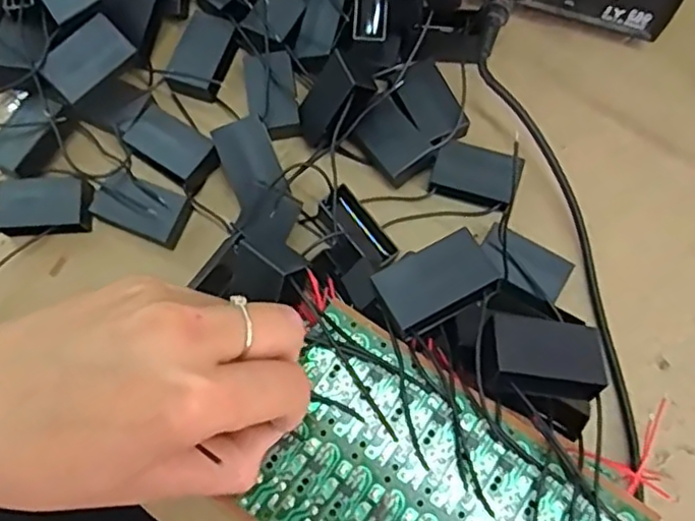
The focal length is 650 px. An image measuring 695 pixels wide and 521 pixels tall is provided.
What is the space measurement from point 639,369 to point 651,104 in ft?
0.525

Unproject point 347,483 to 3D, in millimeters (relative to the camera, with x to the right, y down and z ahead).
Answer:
(0, 91, 265)

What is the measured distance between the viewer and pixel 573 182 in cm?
37.5

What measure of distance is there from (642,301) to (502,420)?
0.452 feet

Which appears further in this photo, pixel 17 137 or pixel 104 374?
pixel 17 137

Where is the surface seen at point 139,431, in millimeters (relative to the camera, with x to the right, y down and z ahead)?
(-60, 50, 190)

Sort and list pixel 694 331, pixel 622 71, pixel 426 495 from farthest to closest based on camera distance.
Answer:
pixel 622 71 → pixel 694 331 → pixel 426 495

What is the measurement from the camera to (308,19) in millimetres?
382

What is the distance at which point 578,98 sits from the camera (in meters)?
0.393

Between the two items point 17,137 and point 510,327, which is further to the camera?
point 17,137

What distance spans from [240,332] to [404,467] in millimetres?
99

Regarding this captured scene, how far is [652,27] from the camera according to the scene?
14.85 inches

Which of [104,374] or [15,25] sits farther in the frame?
[15,25]

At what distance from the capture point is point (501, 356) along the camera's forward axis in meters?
0.271

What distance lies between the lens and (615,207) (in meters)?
0.372

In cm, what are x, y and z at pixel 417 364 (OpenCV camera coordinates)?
(3.0, 4.5, 27.9)

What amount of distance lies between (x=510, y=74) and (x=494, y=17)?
4.3cm

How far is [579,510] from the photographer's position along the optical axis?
258 mm

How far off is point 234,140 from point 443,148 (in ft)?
0.382

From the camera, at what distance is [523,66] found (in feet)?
1.295

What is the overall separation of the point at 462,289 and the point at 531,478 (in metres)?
0.081

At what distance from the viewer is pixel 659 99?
1.277 feet

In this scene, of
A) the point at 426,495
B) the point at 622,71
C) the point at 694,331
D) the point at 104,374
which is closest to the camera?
the point at 104,374
